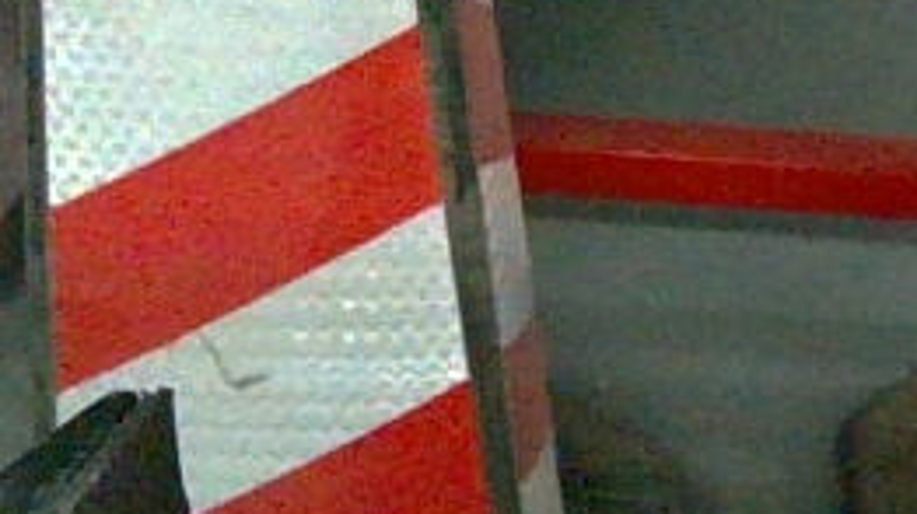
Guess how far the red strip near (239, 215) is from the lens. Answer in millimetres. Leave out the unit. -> 433
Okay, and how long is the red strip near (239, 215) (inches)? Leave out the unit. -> 5.3
